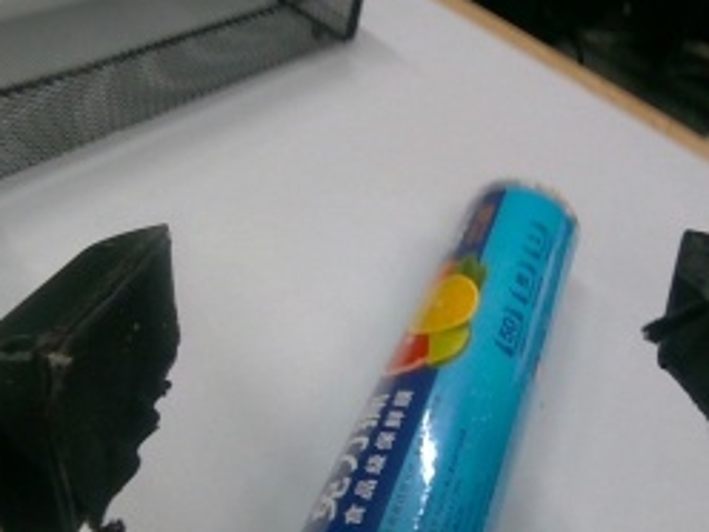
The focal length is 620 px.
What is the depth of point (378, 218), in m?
0.350
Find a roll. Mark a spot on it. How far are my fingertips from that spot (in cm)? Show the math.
Where the fingertips would meet: pixel (405, 270), depth ≈ 11.2 cm
Roll: pixel (461, 387), depth ≈ 21.6 cm
Ahead = object depth - fingertip depth = 21.6 - 11.2 = 10.4 cm
Right of the fingertips ≈ 2.8 cm
Down from the fingertips ≈ 4.7 cm
Straight-line distance = √(ahead² + right² + down²) = √(10.4² + 2.8² + 4.7²) = 11.8 cm
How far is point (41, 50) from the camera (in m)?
0.402
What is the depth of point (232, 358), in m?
0.274
